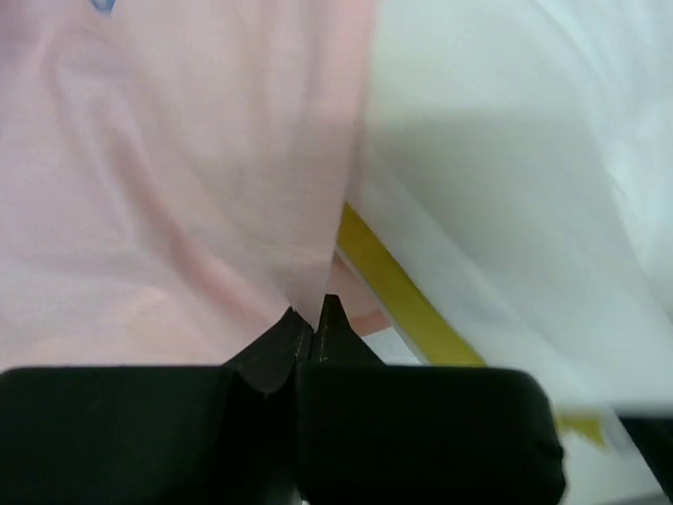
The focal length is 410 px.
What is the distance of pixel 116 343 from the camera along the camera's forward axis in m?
0.21

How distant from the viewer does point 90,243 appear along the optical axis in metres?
0.21

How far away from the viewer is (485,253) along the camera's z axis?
0.22m

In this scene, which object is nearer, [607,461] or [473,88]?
[473,88]

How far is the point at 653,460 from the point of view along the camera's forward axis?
14.3 cm

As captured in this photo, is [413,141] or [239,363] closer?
[239,363]

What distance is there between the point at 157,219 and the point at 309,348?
0.500 feet

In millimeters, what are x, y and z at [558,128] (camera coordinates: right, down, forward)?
(120, -69, 220)

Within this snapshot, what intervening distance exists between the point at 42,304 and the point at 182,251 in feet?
0.25

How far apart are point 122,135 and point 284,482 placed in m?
0.20

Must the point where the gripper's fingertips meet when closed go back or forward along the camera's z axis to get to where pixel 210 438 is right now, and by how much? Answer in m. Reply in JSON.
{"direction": "back", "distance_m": 0.112}

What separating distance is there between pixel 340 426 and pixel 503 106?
0.22 meters

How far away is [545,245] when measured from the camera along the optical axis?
0.724 feet

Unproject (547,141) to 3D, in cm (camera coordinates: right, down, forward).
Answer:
(11.3, -6.2, 22.1)

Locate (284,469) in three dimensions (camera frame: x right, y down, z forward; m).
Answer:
(-0.008, 0.035, 0.067)

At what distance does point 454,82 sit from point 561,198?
85 millimetres

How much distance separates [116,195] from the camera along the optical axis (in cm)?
20.9

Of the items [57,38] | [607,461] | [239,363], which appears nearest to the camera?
[239,363]

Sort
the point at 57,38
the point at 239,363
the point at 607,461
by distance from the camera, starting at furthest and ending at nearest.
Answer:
the point at 607,461, the point at 57,38, the point at 239,363

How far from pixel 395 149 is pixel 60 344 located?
20.2 centimetres

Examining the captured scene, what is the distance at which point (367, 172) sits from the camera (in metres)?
0.21

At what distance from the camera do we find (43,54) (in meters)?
0.20

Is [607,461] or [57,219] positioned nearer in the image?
[57,219]

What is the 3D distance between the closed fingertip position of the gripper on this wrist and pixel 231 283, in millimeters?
80

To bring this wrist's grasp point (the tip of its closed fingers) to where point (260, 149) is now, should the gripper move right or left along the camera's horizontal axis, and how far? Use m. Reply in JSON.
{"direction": "left", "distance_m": 0.033}

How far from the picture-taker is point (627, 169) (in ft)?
0.76

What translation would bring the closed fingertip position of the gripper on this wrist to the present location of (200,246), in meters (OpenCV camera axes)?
(-0.064, -0.022, 0.064)
